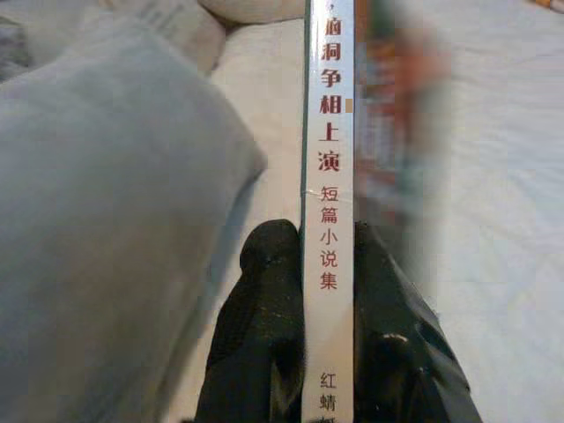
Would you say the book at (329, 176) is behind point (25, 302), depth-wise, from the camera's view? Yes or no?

no

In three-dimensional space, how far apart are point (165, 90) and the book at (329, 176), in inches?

10.7 in

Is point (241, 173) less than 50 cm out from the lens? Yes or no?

yes

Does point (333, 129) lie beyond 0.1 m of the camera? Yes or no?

no

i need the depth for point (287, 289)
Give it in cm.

6.9 cm

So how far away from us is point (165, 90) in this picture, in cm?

30.4 cm

